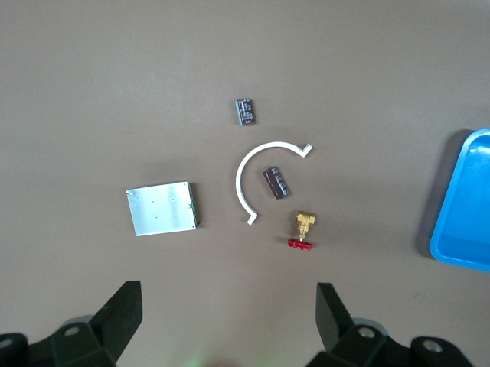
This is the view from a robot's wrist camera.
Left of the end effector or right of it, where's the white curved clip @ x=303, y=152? Easy: right.
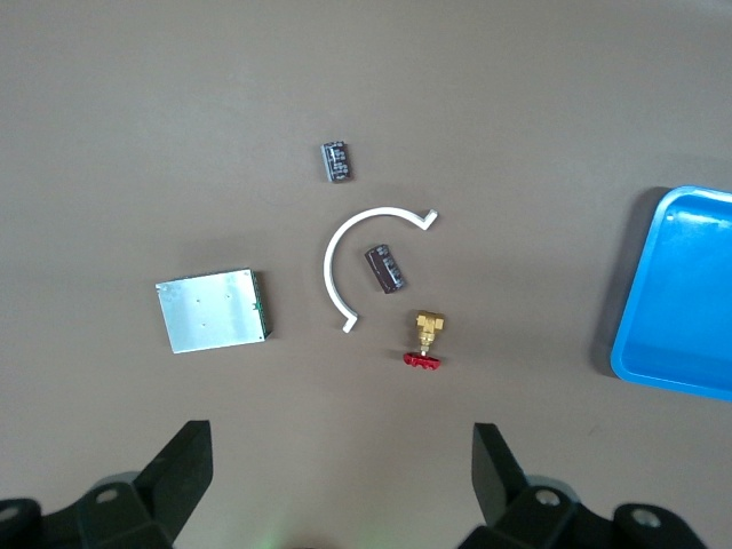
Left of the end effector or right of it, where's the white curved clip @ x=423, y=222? Easy: right.
